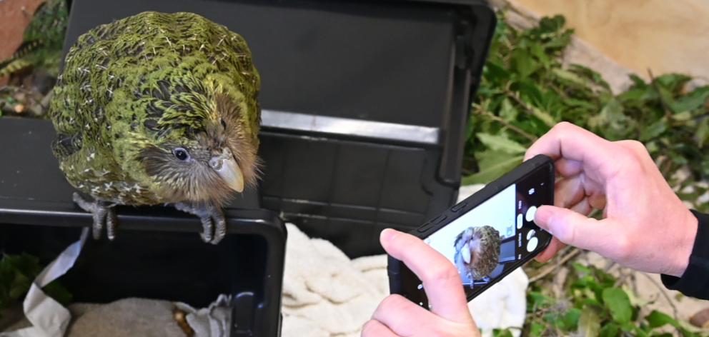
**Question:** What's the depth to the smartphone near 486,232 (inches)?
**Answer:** 29.3 in.

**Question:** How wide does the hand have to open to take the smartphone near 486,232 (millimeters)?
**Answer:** 64 mm.

